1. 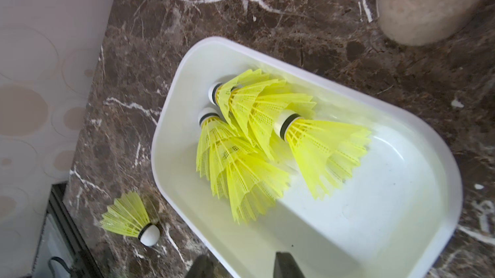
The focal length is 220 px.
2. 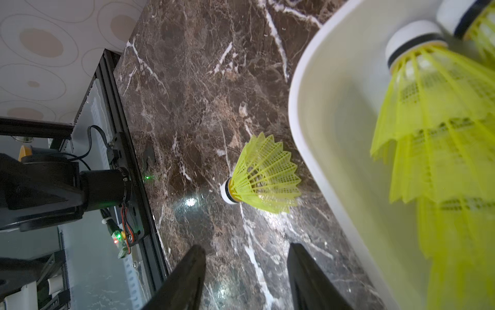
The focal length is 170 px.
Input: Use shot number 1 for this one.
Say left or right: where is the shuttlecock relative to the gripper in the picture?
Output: Left.
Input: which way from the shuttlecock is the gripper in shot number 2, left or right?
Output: Left.
